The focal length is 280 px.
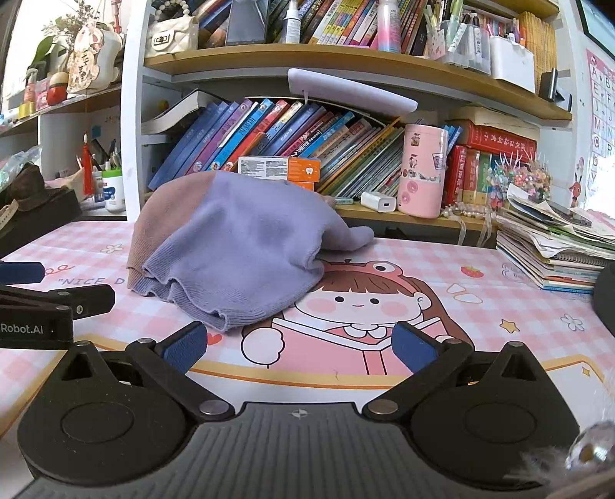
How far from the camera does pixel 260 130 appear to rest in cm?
52.0

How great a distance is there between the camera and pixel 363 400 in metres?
0.170

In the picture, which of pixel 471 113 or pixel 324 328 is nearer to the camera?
pixel 324 328

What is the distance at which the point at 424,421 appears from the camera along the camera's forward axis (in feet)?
0.158

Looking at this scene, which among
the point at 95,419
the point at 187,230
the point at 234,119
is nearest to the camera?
the point at 95,419

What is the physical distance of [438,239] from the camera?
0.519 metres

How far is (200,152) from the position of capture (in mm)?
541

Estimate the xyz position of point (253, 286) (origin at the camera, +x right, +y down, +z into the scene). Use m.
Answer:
(-0.044, 0.031, 0.285)

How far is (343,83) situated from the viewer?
0.379m

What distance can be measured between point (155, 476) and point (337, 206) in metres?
0.500

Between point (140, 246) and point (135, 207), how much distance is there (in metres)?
0.256

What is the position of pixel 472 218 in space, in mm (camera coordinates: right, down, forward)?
(359, -76, 507)

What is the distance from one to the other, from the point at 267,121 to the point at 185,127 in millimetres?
181

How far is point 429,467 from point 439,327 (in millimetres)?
242

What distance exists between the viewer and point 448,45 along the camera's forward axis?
1.133 ft

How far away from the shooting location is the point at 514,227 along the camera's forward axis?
0.378 metres

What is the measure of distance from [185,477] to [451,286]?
0.360 metres

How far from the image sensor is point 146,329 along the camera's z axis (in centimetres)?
22.4

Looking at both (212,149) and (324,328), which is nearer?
(324,328)

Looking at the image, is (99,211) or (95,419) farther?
(99,211)

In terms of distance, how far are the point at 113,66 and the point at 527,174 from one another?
0.926 m

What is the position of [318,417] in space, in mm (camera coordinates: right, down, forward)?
(4, 34, 53)

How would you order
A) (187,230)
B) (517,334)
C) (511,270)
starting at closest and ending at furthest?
(517,334) < (187,230) < (511,270)
